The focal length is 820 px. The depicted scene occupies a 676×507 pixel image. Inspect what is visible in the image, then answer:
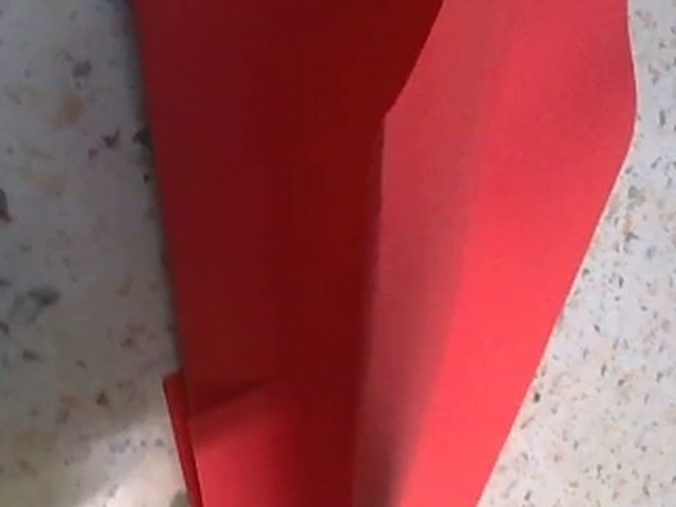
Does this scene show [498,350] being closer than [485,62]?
No

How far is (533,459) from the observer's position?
164mm

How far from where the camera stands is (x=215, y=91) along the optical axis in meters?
0.096

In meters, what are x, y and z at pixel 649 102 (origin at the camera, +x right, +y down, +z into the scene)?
(0.060, -0.029, 0.160)

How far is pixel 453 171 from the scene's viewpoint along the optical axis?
123mm

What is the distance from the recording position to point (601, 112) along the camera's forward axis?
14.8 cm

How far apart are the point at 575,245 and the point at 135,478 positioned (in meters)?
0.090

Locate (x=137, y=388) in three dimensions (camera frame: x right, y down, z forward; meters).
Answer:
(-0.025, 0.017, 0.102)

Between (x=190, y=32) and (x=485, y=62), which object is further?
(x=485, y=62)

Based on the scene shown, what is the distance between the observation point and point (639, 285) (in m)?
0.174

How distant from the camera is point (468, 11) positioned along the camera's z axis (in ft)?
0.380

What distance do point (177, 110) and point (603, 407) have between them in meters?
0.122

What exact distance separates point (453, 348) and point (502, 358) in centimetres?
1.5

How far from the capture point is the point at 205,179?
0.323 ft

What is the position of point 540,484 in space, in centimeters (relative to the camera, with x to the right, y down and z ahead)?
(4.1, 4.7, 16.8)

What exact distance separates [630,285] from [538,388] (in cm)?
3.2

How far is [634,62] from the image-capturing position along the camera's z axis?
6.04 inches

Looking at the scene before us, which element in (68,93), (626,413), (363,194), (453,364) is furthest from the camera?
(626,413)

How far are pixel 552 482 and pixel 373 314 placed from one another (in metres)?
0.081

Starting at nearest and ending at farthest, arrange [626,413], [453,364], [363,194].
1. [363,194]
2. [453,364]
3. [626,413]

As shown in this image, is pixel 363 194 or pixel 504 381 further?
pixel 504 381

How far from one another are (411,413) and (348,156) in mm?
44

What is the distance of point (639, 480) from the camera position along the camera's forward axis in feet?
0.643
